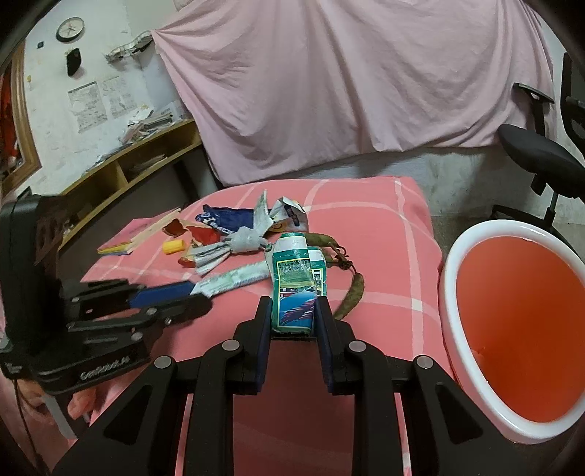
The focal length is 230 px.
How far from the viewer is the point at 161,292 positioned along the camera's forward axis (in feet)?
0.513

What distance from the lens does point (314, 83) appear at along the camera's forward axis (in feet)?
2.447

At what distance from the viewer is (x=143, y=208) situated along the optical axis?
108.2 centimetres

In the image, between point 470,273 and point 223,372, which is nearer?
point 223,372

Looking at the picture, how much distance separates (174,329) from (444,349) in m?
0.213

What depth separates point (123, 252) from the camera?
0.318m

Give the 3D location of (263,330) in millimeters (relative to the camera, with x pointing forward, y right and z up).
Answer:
(90, -11, -36)

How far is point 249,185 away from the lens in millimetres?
354

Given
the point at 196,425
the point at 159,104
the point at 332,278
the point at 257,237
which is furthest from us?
the point at 159,104

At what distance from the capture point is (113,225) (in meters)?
0.905

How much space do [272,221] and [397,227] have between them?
11.5 centimetres

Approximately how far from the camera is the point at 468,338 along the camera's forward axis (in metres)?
0.126

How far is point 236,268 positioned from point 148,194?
49.46 inches

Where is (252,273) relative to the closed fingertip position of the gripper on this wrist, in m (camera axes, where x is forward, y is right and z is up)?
(0.050, -0.032, 0.013)

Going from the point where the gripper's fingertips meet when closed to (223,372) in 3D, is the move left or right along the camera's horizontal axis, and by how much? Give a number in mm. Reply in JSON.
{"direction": "left", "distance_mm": 23}

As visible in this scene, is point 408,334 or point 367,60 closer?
point 408,334

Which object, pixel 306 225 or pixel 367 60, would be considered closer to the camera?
pixel 306 225

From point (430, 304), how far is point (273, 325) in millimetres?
115

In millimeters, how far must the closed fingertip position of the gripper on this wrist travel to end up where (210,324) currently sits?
69

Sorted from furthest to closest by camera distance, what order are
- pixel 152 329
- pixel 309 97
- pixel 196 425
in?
pixel 309 97 → pixel 152 329 → pixel 196 425

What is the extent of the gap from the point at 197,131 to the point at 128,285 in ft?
3.567

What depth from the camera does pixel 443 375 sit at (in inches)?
2.14

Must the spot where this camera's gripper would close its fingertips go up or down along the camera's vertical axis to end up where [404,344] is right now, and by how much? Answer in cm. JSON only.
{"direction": "down", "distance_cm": 2.4}

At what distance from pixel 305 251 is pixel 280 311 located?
3.8 cm

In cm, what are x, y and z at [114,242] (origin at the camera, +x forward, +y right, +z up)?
(38.3, -38.5, 0.4)

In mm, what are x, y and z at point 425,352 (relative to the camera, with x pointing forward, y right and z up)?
(108, 83, -66)

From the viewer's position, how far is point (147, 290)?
0.492ft
